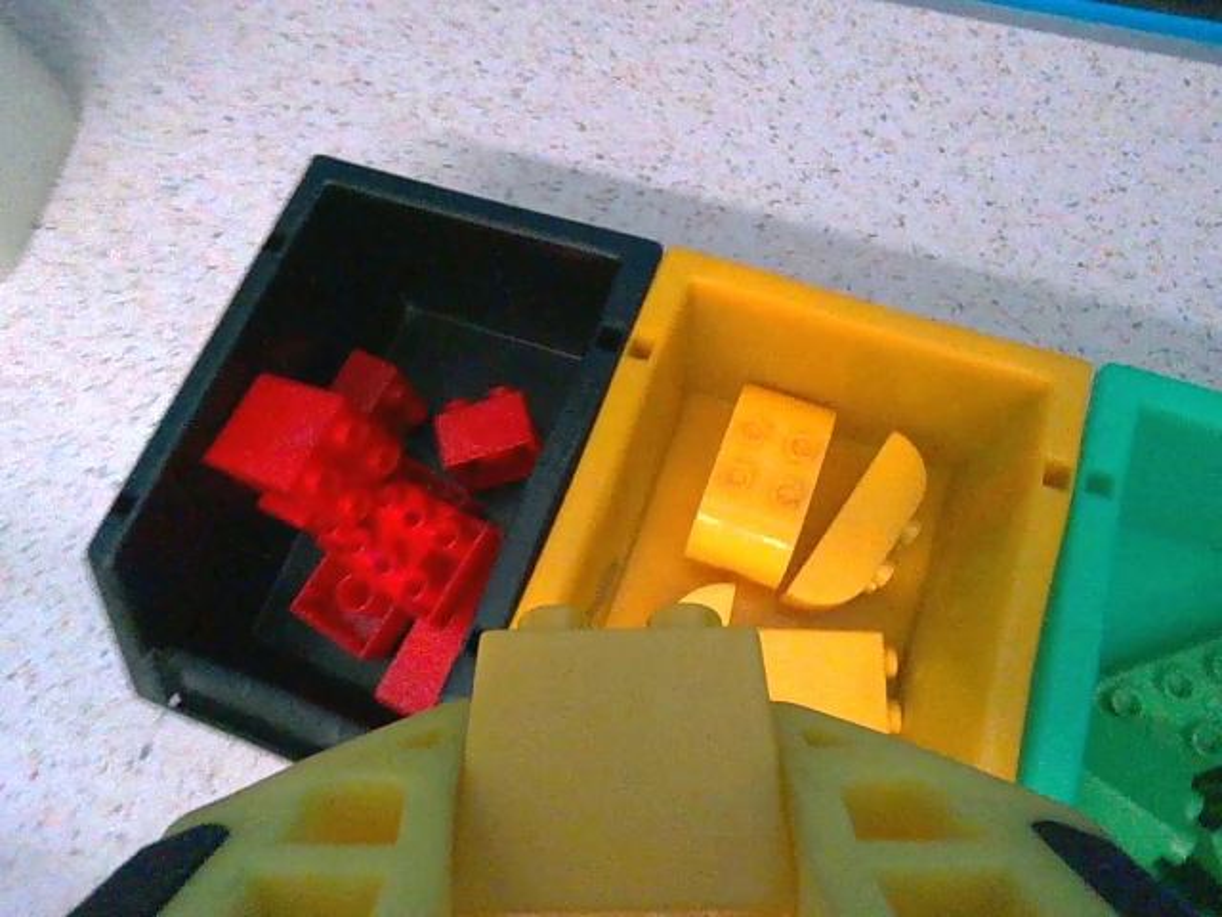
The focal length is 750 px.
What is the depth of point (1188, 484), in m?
0.214
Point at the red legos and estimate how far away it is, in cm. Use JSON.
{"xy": [373, 518], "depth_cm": 23.4}
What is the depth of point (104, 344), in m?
0.319
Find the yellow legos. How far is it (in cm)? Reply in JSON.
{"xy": [772, 480], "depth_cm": 23.0}
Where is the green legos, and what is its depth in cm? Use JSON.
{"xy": [1156, 736], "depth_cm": 21.6}
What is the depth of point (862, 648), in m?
0.220
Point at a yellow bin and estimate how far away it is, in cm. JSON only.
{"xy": [862, 365], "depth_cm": 22.1}
